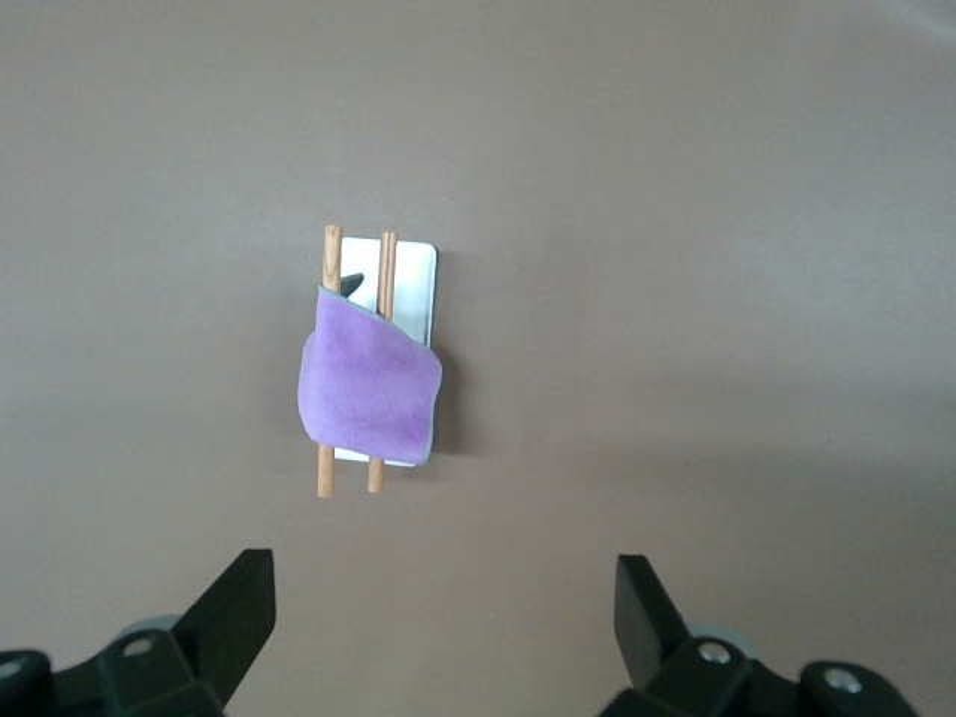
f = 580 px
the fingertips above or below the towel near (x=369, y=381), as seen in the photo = Below.
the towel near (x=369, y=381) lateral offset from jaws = Left by 0.09 meters.
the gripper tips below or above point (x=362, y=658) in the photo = Above.
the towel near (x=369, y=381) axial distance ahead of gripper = 0.35 meters.
